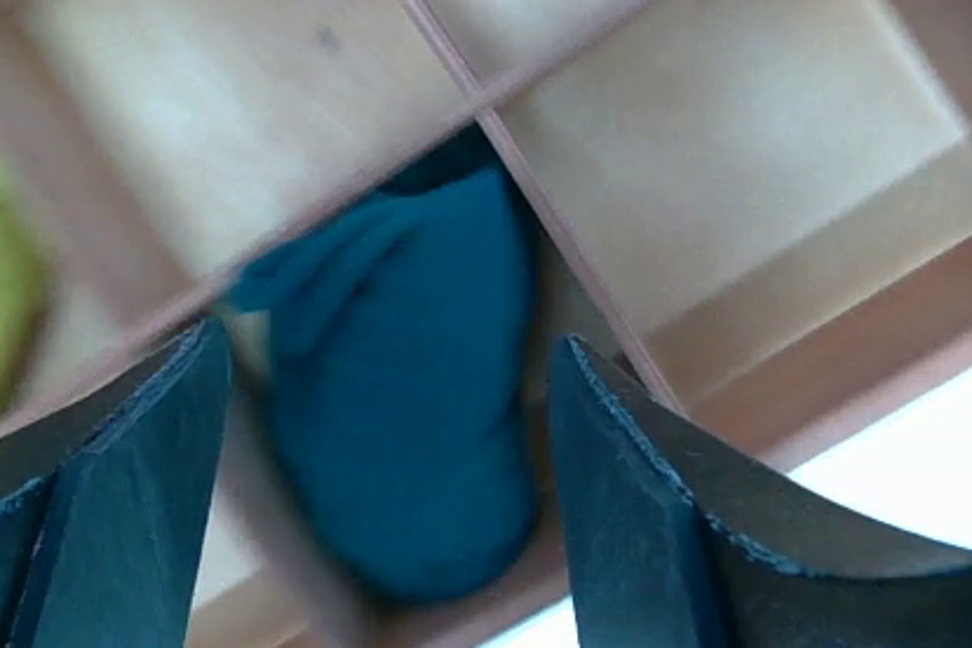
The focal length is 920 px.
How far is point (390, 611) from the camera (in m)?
0.201
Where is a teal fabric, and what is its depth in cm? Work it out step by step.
Pixel: (397, 308)
Edge pixels: (364, 203), (478, 586)
Span in pixels = sqrt((478 - 364)^2 + (586 - 203)^2) = 400 px
True span: about 8.2 cm
Distance = focal length * true span / span in pixels = 920 * 8.2 / 400 = 18.9 cm
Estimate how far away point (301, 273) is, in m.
0.175
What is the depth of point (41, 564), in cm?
8.0
